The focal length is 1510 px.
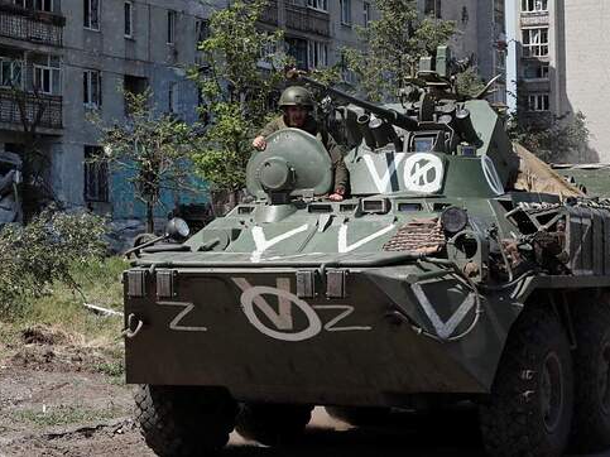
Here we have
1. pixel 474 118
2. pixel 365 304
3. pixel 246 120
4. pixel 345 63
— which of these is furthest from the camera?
pixel 345 63

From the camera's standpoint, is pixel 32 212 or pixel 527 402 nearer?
pixel 527 402

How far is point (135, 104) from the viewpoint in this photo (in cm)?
2617

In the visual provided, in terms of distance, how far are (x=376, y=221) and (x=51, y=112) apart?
25095 millimetres

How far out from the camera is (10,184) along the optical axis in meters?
31.4

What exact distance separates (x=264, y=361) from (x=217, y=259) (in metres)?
0.65

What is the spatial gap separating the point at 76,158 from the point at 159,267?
84.3 ft

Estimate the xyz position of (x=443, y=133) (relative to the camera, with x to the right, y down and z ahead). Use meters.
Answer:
(0.96, -0.66, 10.44)

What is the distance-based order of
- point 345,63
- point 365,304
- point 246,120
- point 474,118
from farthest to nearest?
point 345,63
point 246,120
point 474,118
point 365,304

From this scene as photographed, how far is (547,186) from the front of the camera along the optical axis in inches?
457

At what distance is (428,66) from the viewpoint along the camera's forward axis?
453 inches

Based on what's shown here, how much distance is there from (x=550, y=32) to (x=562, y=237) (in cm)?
5906

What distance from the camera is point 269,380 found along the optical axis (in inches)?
347

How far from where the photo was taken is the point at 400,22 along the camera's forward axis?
1106 inches

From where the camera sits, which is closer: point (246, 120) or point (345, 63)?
point (246, 120)

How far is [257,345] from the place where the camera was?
8.65 meters

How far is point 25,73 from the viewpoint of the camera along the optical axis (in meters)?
32.9

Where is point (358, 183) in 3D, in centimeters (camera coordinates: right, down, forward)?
(36, -30, 1022)

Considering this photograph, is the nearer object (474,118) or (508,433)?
(508,433)

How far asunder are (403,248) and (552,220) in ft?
4.65

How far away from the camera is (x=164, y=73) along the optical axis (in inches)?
1440

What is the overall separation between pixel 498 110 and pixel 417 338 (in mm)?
3672

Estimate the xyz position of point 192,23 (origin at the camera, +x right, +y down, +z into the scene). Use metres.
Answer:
(-2.81, -5.13, 37.62)
